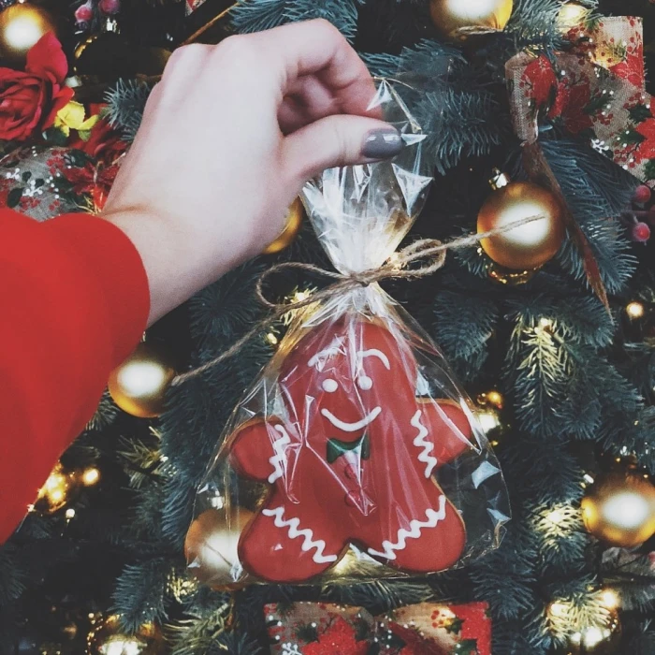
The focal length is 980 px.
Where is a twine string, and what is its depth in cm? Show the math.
Pixel: (351, 282)
Edge pixels: (171, 383), (542, 214)
Apparent size = sqrt((542 - 171)**2 + (383 - 214)**2) = 408 px
Real size ~ 20.7 cm
Distance = focal length * real size / apparent size = 980 * 20.7 / 408 = 49.7 cm
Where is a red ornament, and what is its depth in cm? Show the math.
Pixel: (352, 460)
Edge pixels: (331, 565), (371, 322)
Apparent size = sqrt((371 - 331)**2 + (565 - 322)**2) = 246 px
Real size ~ 12.3 cm
Distance = focal length * real size / apparent size = 980 * 12.3 / 246 = 49.0 cm
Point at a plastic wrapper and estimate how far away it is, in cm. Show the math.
Pixel: (351, 416)
Edge pixels: (325, 581), (403, 83)
Apparent size = sqrt((403 - 325)**2 + (581 - 83)**2) = 504 px
Real size ~ 25.4 cm
Distance = focal length * real size / apparent size = 980 * 25.4 / 504 = 49.4 cm
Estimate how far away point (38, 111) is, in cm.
57.6
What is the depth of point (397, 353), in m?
0.495
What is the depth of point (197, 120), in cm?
43.4
